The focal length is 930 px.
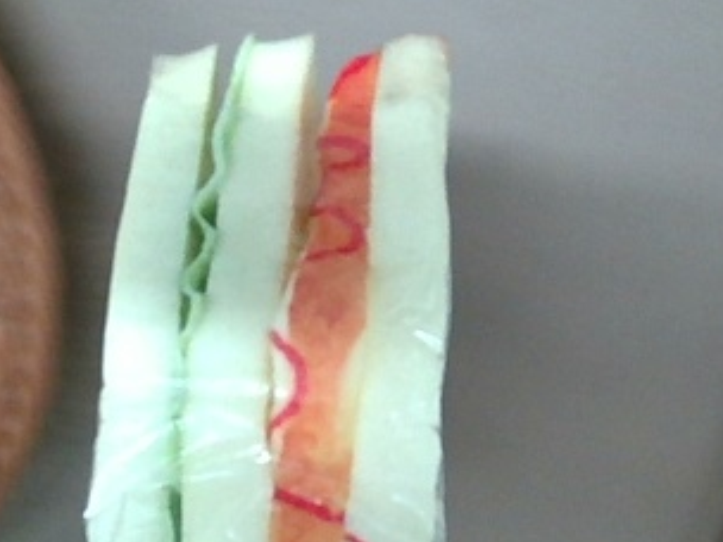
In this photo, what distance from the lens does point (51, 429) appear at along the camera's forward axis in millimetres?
346

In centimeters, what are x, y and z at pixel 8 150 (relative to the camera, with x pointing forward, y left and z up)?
(26.5, 10.2, 3.5)

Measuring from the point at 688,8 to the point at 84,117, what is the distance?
0.203 m

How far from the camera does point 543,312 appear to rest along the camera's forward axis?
0.331m

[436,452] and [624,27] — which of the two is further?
[624,27]

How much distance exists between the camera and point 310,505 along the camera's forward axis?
11.8cm

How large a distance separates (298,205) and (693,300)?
0.224 m

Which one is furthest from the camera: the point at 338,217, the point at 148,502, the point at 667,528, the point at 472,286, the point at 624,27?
the point at 667,528

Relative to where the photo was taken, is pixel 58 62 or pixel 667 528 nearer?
pixel 58 62

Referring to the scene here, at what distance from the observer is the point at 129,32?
309mm

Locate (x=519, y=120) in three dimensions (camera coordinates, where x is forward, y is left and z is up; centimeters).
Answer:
(31.4, -5.3, 5.0)

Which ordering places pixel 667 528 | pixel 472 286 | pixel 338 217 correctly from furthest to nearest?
pixel 667 528
pixel 472 286
pixel 338 217

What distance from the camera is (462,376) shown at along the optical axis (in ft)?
1.108

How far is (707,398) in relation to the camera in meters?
0.336

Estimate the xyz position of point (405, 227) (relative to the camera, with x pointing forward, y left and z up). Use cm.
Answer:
(14.0, -0.7, 0.6)

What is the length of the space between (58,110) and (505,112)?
0.152 meters

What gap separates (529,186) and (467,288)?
42 millimetres

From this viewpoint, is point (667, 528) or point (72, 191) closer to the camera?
point (72, 191)

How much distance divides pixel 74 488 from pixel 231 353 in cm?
25.4

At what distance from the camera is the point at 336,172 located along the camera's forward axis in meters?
0.148

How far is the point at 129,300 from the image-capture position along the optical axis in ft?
0.436

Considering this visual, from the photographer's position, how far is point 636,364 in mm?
334

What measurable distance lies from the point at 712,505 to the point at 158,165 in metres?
0.279
